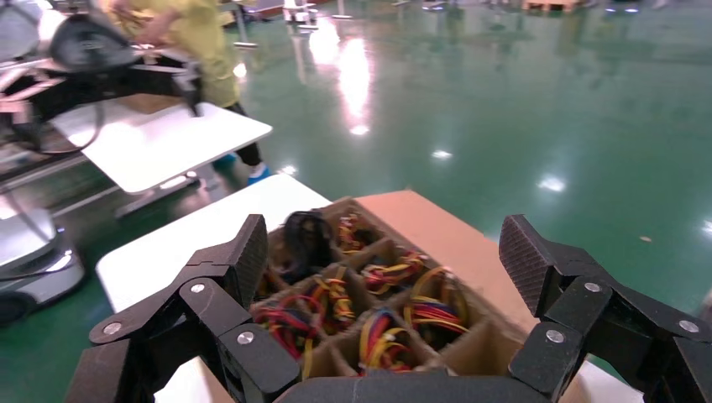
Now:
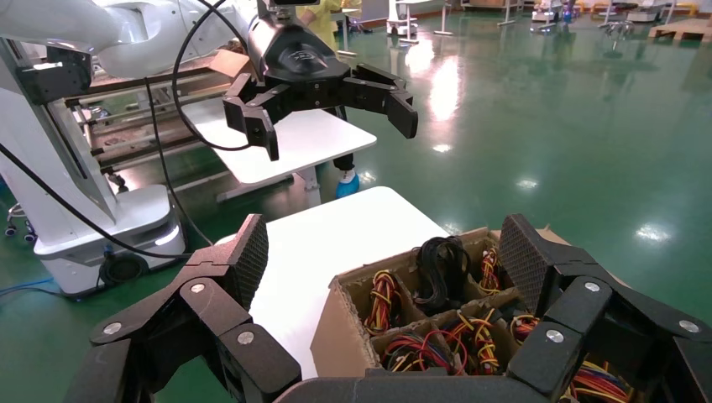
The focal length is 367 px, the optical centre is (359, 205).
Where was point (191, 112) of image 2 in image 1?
[65, 123]
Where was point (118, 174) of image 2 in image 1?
out of view
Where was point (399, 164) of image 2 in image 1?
[310, 152]
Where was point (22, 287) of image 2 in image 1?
out of view
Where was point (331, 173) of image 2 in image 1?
[240, 170]
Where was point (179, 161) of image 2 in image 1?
[66, 179]
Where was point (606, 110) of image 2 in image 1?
[496, 78]
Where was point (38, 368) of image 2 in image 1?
out of view
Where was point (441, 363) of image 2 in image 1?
[297, 325]
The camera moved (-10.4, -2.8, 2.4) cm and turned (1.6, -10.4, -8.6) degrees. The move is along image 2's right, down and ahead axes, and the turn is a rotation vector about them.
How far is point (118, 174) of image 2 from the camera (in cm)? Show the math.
Same point in image 1: out of view, so can't triangulate
Estimated depth ≈ 275.2 cm
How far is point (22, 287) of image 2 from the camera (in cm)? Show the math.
Same point in image 1: out of view, so can't triangulate
Estimated depth ≈ 181.8 cm
